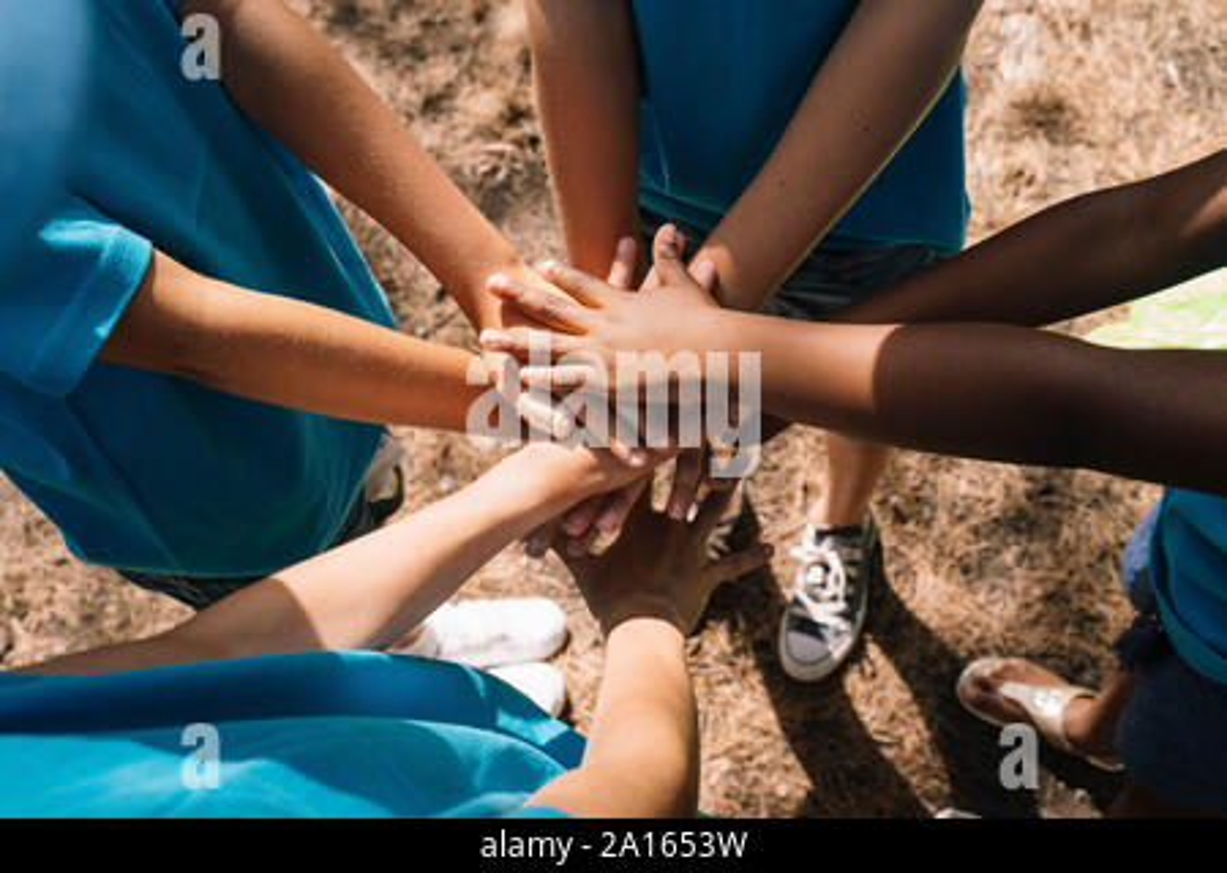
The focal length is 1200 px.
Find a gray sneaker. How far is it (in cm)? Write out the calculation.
Location: (827, 598)
Endpoints: (800, 680), (871, 514)
Size in the image = √((871 − 800)² + (680 − 514)²) = 181 px
Physical size ≈ 20.2 cm
Depth = focal length × physical size / size in the image = 1200 × 20.2 / 181 = 133.9 cm
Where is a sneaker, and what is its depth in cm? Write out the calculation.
Location: (492, 631)
Endpoints: (394, 650), (565, 626)
Size in the image = √((565 − 394)² + (650 − 626)²) = 173 px
Physical size ≈ 19.8 cm
Depth = focal length × physical size / size in the image = 1200 × 19.8 / 173 = 137.3 cm
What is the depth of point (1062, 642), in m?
1.364
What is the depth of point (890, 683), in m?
1.357
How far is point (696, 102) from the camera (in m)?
0.982
